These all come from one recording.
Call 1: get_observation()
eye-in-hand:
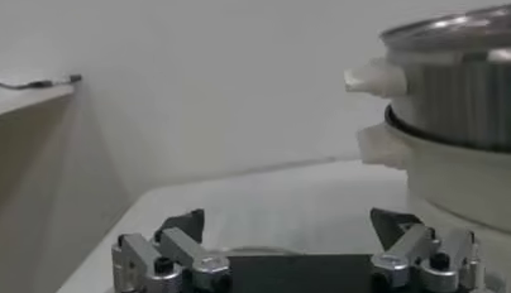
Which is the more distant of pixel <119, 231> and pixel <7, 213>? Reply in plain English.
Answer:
I think pixel <7, 213>.
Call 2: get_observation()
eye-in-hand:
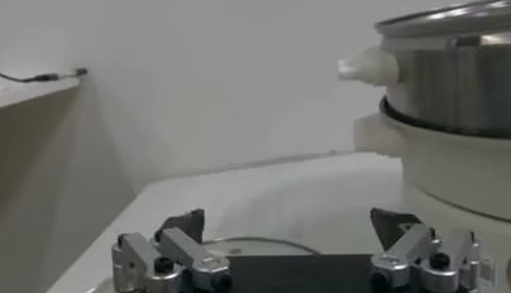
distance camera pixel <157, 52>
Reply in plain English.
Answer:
Close to 730 millimeters.
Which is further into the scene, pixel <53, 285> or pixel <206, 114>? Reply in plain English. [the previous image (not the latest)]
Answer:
Pixel <53, 285> is further away.
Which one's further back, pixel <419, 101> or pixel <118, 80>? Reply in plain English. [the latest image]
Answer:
Pixel <118, 80> is deeper.
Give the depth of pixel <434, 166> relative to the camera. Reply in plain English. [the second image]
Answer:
Close to 296 millimeters.
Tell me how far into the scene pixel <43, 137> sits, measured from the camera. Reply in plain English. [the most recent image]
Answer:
That's 811 millimeters.
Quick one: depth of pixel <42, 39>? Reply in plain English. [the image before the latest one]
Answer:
739 millimeters.
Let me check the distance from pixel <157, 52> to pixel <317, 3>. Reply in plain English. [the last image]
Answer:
Around 290 millimeters.
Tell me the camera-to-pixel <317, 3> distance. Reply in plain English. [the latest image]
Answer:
It's about 666 millimeters away.
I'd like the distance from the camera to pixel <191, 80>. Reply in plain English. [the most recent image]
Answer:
Roughly 735 millimeters.
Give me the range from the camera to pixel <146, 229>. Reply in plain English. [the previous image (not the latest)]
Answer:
Close to 611 millimeters.
